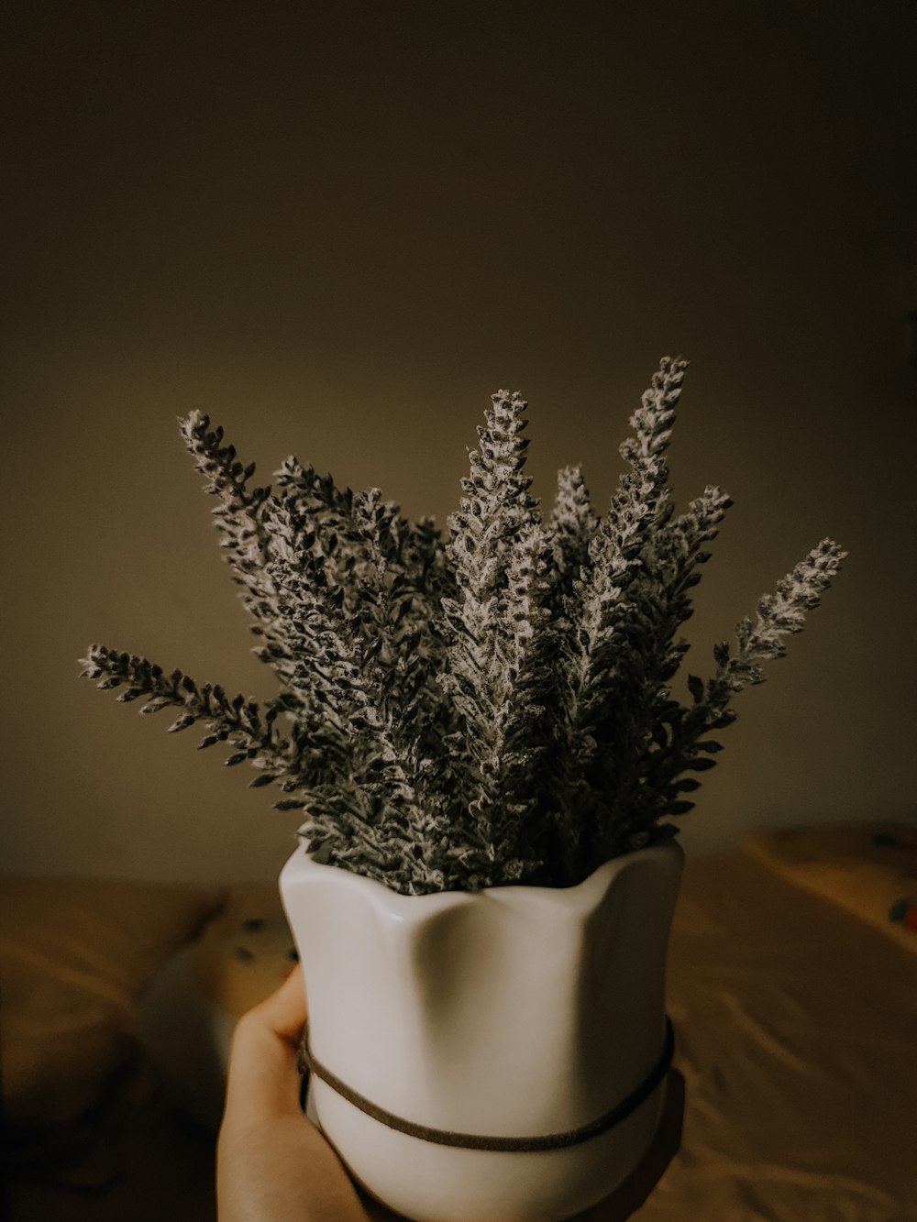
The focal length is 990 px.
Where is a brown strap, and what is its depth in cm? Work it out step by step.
Location: (497, 1143)
Edge pixels: (303, 1099), (636, 1106)
Size in pixels = sqrt((636 - 303)^2 + (1106 - 1099)^2) = 333 px
Physical size: about 7.9 cm
Distance from the camera = focal length * physical size / size in pixels = 990 * 7.9 / 333 = 23.5 cm
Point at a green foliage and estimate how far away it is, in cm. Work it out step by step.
Location: (473, 656)
Edge pixels: (88, 675), (803, 620)
Size in pixels = sqrt((803 - 88)^2 + (675 - 620)^2) = 717 px
Physical size: about 17.3 cm
Distance from the camera = focal length * physical size / size in pixels = 990 * 17.3 / 717 = 23.9 cm
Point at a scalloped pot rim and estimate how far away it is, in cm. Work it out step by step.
Location: (501, 895)
Edge pixels: (281, 884), (684, 858)
Size in pixels = sqrt((684 - 281)^2 + (884 - 858)^2) = 404 px
Physical size: about 8.9 cm
Distance from the camera = focal length * physical size / size in pixels = 990 * 8.9 / 404 = 21.8 cm
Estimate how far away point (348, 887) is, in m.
0.224
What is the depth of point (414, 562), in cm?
27.5
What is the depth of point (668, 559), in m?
0.252
